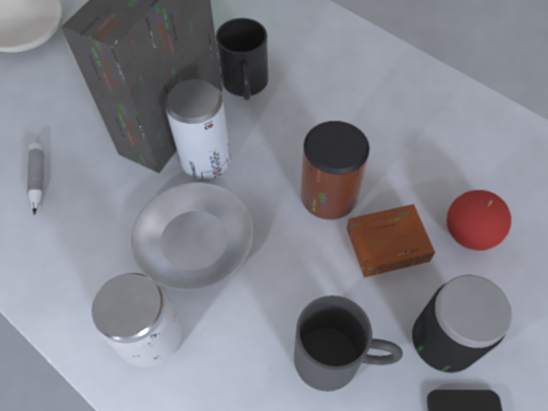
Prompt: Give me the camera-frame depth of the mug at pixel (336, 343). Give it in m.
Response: 0.574

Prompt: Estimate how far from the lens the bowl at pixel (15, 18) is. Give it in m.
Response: 0.845

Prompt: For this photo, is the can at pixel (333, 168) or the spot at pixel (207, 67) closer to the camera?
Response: can at pixel (333, 168)

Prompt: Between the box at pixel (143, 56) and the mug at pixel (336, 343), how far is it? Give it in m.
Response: 0.373

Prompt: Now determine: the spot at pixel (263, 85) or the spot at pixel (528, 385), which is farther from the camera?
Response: spot at pixel (263, 85)

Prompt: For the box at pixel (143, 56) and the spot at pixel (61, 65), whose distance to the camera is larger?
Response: spot at pixel (61, 65)

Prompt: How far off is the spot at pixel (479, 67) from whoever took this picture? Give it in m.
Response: 1.906

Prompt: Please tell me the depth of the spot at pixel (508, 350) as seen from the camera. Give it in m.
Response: 0.572

